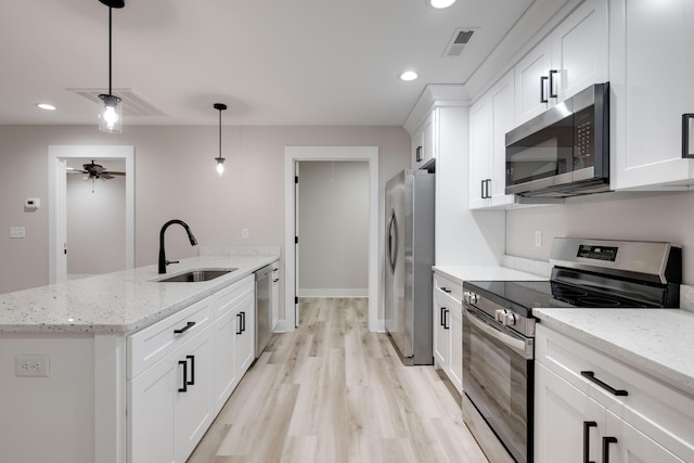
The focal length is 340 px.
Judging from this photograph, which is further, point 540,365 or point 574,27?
point 574,27

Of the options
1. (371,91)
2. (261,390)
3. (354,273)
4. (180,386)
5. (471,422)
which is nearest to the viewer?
(180,386)

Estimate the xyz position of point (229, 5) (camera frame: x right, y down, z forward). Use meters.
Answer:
(-0.64, -1.23, 1.84)

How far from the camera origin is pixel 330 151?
3965 millimetres

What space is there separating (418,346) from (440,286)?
631 mm

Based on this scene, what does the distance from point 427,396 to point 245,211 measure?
2787 millimetres

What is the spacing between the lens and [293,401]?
2346mm

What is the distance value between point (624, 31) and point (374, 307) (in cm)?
323

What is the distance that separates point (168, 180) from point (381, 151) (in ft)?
8.33

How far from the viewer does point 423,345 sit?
297 cm

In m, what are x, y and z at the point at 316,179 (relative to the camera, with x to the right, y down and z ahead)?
(-0.53, -0.90, 5.82)

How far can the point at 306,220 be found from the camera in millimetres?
5859

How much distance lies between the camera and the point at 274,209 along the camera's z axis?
4.01m

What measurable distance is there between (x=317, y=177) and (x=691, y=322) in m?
5.11

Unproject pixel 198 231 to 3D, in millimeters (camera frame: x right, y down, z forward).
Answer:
(-1765, 0, 4027)

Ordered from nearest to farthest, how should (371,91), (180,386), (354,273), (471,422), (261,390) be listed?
(180,386) → (471,422) → (261,390) → (371,91) → (354,273)

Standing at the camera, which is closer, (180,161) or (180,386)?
(180,386)

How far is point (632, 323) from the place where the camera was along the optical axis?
114cm

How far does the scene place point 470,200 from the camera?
289 centimetres

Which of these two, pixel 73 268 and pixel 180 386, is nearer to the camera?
pixel 180 386

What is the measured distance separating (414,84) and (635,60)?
178cm

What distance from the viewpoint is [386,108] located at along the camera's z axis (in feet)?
11.2

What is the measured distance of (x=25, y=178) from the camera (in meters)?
3.96
